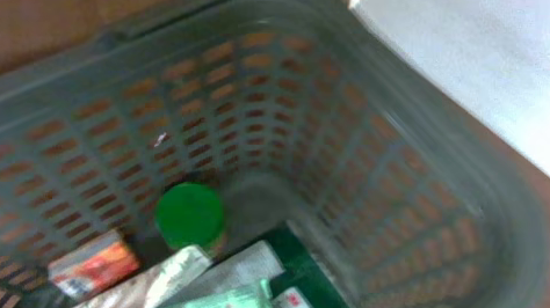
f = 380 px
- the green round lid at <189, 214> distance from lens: 15.6 in
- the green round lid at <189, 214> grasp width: 2.8 in
